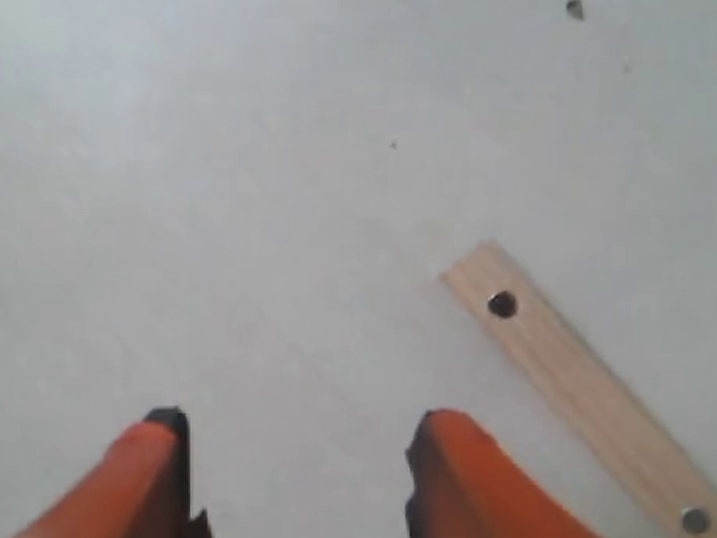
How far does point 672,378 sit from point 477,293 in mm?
56

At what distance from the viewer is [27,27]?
24.3 cm

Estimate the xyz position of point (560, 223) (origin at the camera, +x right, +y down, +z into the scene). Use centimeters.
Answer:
(5.6, -1.3, 21.9)

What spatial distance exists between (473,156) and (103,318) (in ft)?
0.41

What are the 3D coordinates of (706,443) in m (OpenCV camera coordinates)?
(0.093, 0.047, 0.214)

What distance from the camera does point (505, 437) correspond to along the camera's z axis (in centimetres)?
22.3

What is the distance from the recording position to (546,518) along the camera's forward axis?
0.09m

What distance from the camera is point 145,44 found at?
23.7 cm

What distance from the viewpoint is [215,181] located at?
0.23 m

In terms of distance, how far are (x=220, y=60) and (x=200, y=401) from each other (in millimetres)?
106

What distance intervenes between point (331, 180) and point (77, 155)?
0.08 m

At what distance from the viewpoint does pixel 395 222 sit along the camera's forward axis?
22.7 cm

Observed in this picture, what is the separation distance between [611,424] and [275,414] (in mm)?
96

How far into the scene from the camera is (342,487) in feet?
0.76

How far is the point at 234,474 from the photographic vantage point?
23.7 cm

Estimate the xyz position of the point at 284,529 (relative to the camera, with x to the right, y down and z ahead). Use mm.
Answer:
(-23, 79, 235)

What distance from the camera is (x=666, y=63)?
0.21 metres

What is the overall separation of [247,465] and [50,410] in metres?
0.07
